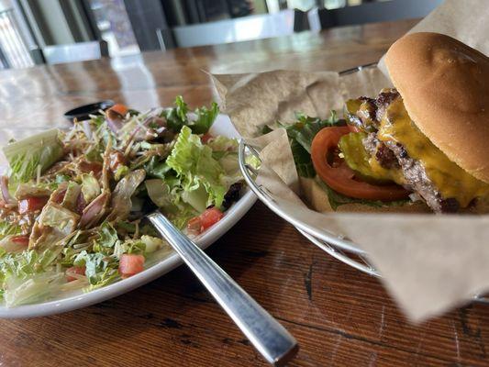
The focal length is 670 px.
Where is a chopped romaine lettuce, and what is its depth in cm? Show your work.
Pixel: (197, 168)
Edges: (178, 137), (220, 205)
Apparent span = sqrt((220 - 178)**2 + (205 - 137)**2) = 80 px
Actual span ~ 6.4 cm
Depth = focal length * actual span / apparent span = 670 * 6.4 / 80 = 53.6 cm
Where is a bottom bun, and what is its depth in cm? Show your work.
Pixel: (324, 205)
Edges: (302, 194), (430, 212)
Apparent span = sqrt((430 - 302)**2 + (212 - 194)**2) = 129 px
Actual span ~ 9.2 cm
Depth = focal length * actual span / apparent span = 670 * 9.2 / 129 = 47.8 cm
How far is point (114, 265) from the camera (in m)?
0.460
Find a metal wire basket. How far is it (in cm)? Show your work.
Pixel: (305, 229)
Edges: (238, 150), (488, 303)
Apparent span = sqrt((488 - 238)**2 + (303 - 150)**2) = 293 px
Actual span ~ 17.7 cm
Depth = focal length * actual span / apparent span = 670 * 17.7 / 293 = 40.5 cm
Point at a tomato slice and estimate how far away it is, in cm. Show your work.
Pixel: (344, 172)
Edges: (313, 142), (392, 200)
Apparent span = sqrt((392 - 313)**2 + (200 - 142)**2) = 98 px
Actual span ~ 6.9 cm
Depth = focal length * actual span / apparent span = 670 * 6.9 / 98 = 47.2 cm
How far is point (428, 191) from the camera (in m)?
0.421
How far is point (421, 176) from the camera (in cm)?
42.6
